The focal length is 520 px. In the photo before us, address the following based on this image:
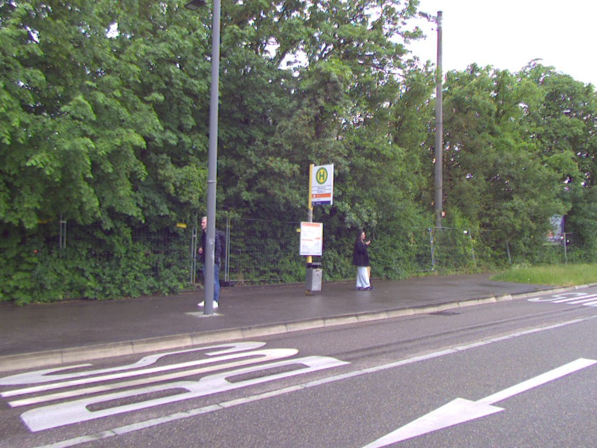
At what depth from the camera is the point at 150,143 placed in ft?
41.4

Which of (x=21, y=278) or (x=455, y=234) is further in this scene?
(x=455, y=234)

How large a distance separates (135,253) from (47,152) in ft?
13.8

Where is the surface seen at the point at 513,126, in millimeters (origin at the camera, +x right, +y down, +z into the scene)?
(12352, -5356, 30241)

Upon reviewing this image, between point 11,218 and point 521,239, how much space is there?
2412 cm

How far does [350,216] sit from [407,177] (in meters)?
5.13

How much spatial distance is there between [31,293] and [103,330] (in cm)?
435

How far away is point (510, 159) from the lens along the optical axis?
27.6 m

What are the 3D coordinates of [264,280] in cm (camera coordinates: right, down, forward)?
(-107, 171, 1605)

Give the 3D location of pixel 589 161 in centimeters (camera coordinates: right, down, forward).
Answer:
(1948, -399, 3535)

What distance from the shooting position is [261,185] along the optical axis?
14.9 metres

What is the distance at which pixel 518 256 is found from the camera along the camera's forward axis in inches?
1059

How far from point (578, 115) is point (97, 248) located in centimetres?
3159

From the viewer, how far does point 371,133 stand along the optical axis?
62.4 ft

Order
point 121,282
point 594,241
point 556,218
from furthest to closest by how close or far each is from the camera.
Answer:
point 594,241 > point 556,218 > point 121,282

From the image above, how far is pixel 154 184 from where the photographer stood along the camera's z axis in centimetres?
1337

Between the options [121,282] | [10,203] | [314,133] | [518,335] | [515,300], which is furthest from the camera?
[314,133]

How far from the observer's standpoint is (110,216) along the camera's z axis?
1295 cm

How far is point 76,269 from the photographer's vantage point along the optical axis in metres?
11.9

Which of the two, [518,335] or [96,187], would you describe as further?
[96,187]

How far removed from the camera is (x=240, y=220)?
15.9 metres

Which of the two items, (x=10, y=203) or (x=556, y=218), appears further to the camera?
(x=556, y=218)

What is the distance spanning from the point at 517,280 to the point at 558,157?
15.0m
